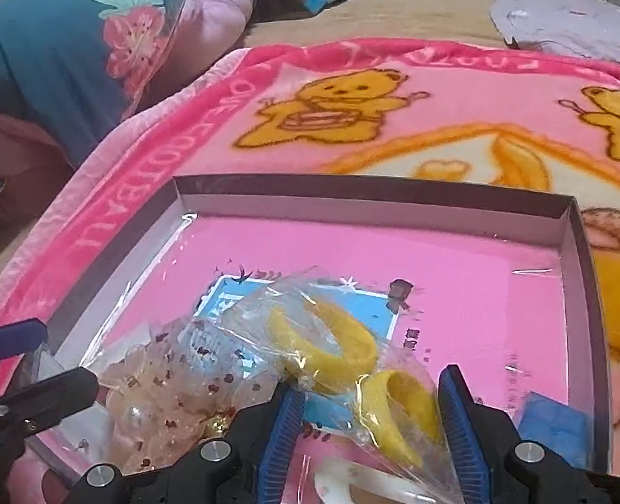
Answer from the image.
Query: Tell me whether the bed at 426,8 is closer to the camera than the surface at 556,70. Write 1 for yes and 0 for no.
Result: 0
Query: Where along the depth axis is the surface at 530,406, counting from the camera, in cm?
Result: ~12.4 centimeters
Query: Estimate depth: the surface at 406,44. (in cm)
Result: ~53.2 centimeters
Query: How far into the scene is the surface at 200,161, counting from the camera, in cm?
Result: ~41.0 centimeters
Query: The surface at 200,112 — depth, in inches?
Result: ~20.3 inches
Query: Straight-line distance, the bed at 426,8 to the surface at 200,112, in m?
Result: ~0.779 meters
